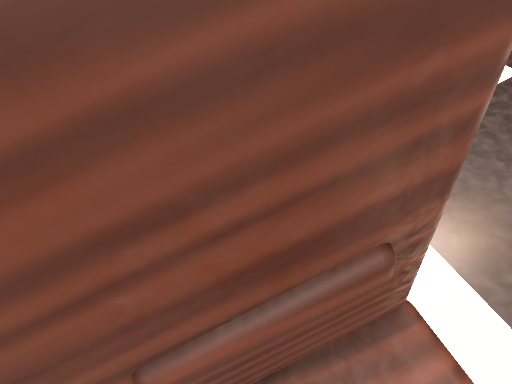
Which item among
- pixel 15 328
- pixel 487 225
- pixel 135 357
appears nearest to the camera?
pixel 15 328

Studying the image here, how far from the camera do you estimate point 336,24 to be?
98 millimetres

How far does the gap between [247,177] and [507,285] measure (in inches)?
45.34

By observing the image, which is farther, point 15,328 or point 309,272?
point 309,272

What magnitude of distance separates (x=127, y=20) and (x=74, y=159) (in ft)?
0.17

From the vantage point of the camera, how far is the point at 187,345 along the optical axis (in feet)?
0.82

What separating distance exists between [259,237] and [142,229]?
0.234ft

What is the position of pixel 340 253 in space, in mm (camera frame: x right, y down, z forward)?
(73, 53, 236)

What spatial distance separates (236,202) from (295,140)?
44mm

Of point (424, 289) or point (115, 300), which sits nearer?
point (115, 300)

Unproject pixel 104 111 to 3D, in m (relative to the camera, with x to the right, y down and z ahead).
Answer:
(-0.050, -0.027, 0.090)

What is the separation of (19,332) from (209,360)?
0.15 m

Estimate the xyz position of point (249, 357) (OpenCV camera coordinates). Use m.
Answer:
(-0.008, 0.216, 0.358)

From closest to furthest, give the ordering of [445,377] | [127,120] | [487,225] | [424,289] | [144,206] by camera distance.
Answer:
[127,120] → [144,206] → [445,377] → [424,289] → [487,225]

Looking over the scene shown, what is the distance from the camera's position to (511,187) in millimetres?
1067

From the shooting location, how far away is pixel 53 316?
6.06 inches

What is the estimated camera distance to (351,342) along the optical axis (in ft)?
1.62

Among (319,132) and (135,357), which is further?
(135,357)

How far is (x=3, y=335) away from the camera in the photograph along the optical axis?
0.15 meters

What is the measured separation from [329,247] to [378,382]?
1.249 ft

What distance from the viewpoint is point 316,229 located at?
0.634ft

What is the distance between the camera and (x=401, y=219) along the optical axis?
0.23 m

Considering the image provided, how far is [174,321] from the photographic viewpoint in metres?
0.21
